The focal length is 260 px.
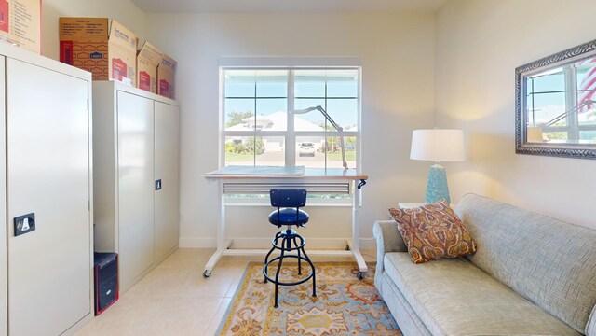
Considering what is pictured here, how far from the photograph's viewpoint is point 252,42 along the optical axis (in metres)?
3.20

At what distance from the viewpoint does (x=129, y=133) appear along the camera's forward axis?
7.59ft

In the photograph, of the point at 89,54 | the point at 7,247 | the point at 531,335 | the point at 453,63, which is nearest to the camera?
the point at 531,335

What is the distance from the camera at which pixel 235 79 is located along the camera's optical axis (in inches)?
131

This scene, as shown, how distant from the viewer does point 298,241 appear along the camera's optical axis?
10.3 feet

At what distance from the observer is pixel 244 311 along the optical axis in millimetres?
2025

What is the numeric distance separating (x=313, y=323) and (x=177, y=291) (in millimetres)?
1231

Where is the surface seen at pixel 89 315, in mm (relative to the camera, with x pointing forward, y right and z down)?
(1928, -1514, 1074)

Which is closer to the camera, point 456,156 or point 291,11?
point 456,156

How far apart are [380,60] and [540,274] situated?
2.62m

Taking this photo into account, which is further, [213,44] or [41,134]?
[213,44]

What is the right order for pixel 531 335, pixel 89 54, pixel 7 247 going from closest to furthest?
pixel 531 335 → pixel 7 247 → pixel 89 54

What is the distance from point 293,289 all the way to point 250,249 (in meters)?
0.96

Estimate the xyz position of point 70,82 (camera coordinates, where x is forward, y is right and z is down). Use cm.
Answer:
(175, -150, -56)

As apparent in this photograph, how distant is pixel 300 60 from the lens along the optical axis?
3191 mm

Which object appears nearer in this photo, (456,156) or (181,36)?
(456,156)

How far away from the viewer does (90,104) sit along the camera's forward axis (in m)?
1.92

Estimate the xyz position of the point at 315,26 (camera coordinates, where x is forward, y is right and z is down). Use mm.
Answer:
(3178, 207, -1692)

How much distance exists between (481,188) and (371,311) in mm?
1489

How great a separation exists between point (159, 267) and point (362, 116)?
2813 millimetres

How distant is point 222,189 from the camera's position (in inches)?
110

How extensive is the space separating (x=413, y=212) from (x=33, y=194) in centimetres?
245

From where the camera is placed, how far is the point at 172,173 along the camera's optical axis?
3.07 metres
